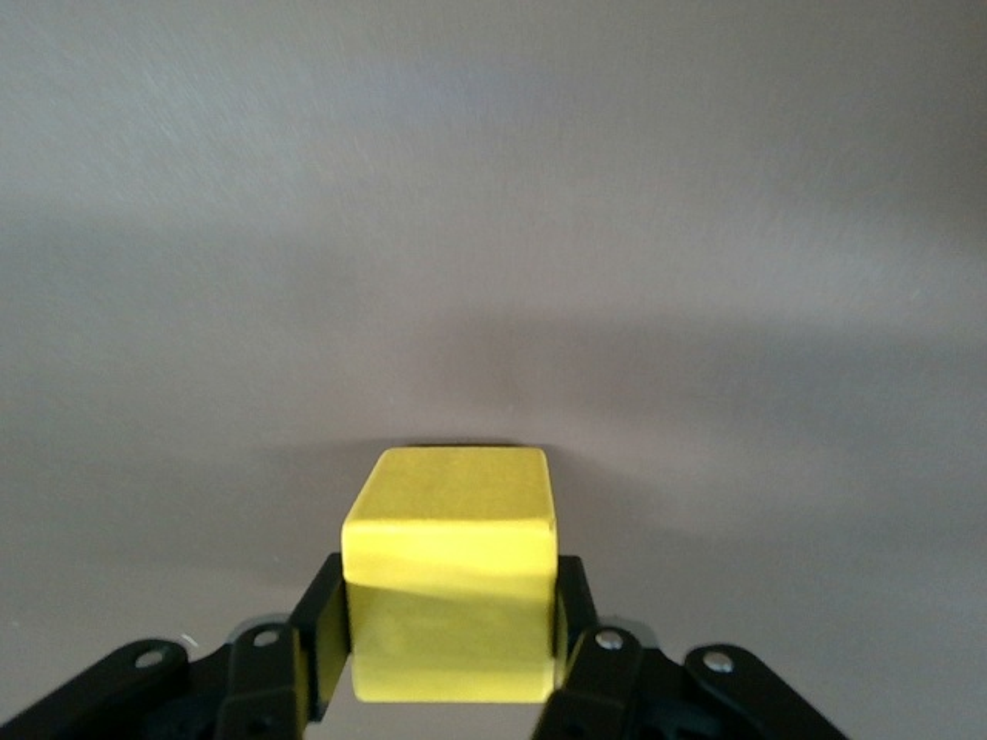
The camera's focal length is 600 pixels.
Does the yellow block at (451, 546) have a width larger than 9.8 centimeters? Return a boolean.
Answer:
false
